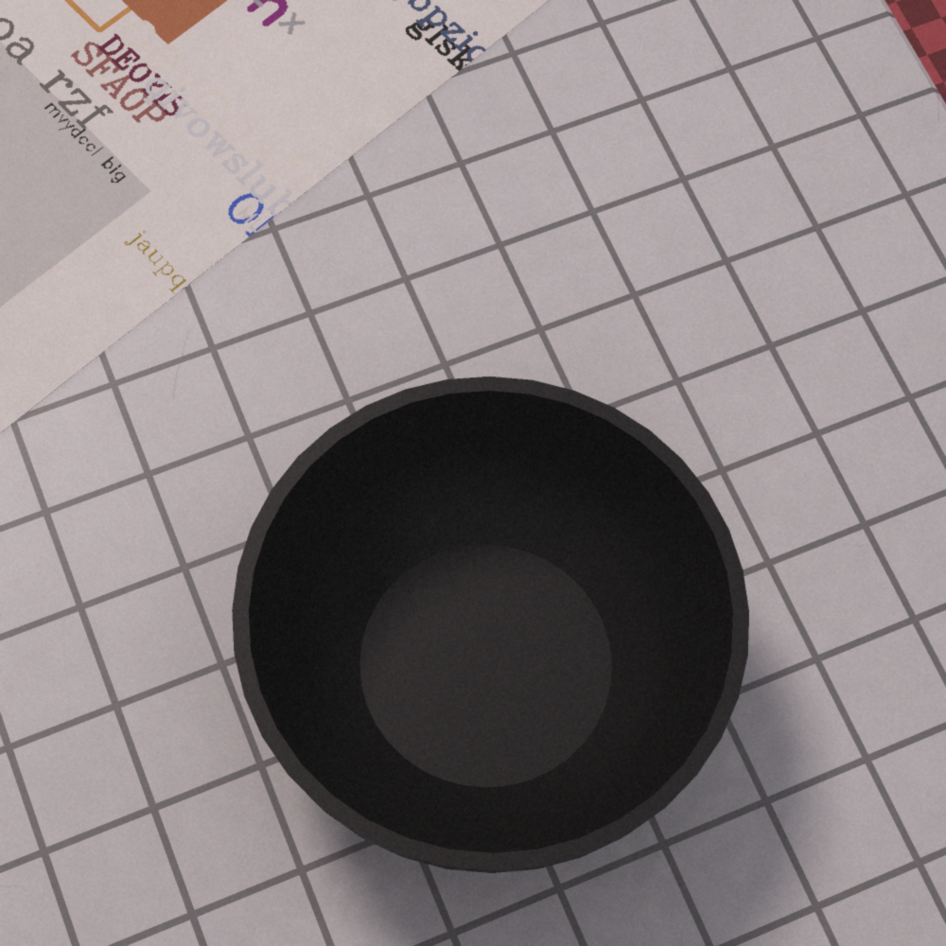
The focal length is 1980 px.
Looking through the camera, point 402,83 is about 44.4 cm away.
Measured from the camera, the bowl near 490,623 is 39.2 cm away.
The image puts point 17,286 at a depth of 42.2 cm.
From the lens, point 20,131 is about 43.7 cm away.
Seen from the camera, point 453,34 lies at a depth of 44.9 cm.
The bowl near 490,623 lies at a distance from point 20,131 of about 15.4 cm.
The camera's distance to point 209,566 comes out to 40.0 cm.
